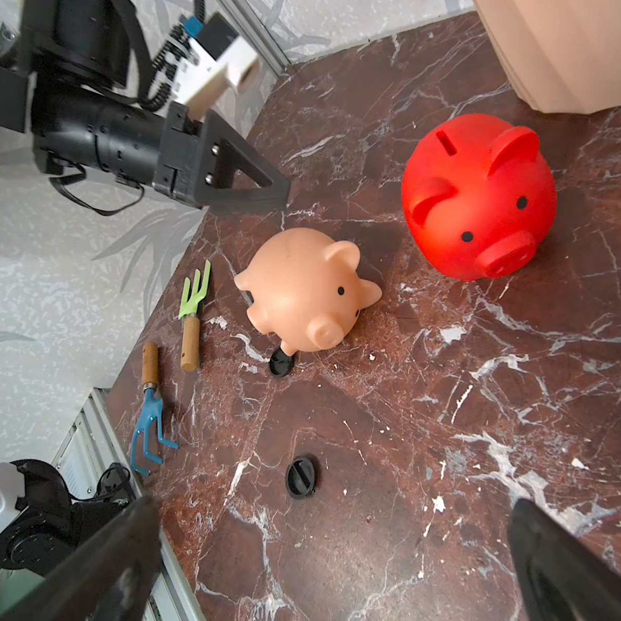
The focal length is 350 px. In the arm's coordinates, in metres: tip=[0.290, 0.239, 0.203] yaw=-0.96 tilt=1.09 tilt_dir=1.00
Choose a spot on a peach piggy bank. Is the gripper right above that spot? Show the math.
Peach piggy bank: pixel (308, 290)
Where the gripper would land: (503, 516)
Gap right in the image ≈ -0.098 m
Gap up in the image ≈ 0.153 m
Image right, in the arm's axes = (cos(yaw), sin(yaw)) = (cos(-0.96), sin(-0.96)) = (0.574, -0.819)
Image up, in the arm's axes = (-sin(yaw), cos(yaw)) = (0.819, 0.574)
Move = gap right × image right + gap up × image up = -0.098 × (0.574, -0.819) + 0.153 × (0.819, 0.574) = (0.069, 0.168) m
New position = tip + move = (0.290, 0.239) + (0.069, 0.168) = (0.359, 0.407) m
Distance to move = √(0.069² + 0.168²) = 0.182 m
Lined up (within 0.02 m)? 0.182 ≥ 0.02, so no
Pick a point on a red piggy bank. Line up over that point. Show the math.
Red piggy bank: pixel (477, 188)
Where the gripper would land: (503, 516)
Gap right in the image ≈ 0.043 m (measured parallel to the ground, though from here the point appears left of the landing spot)
Gap up in the image ≈ 0.171 m
Image right, in the arm's axes = (cos(yaw), sin(yaw)) = (cos(-0.96), sin(-0.96)) = (0.574, -0.819)
Image up, in the arm's axes = (-sin(yaw), cos(yaw)) = (0.819, 0.574)
Move = gap right × image right + gap up × image up = 0.043 × (0.574, -0.819) + 0.171 × (0.819, 0.574) = (0.165, 0.063) m
New position = tip + move = (0.290, 0.239) + (0.165, 0.063) = (0.455, 0.302) m
Distance to move = √(0.165² + 0.063²) = 0.177 m
Lined up already (within 0.02 m)? 0.177 ≥ 0.02, so no
